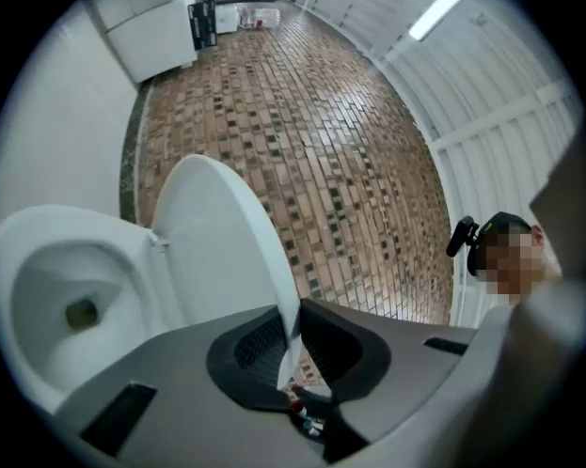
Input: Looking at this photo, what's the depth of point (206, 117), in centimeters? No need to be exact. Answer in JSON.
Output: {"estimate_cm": 57}
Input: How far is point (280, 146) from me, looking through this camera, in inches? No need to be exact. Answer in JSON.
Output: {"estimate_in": 26}
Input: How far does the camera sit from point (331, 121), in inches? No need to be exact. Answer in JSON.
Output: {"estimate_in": 29}
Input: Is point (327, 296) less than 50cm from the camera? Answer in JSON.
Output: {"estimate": false}
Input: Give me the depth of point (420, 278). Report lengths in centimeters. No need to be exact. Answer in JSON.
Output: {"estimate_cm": 87}
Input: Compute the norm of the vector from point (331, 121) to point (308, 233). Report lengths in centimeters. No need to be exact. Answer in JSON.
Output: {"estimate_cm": 72}
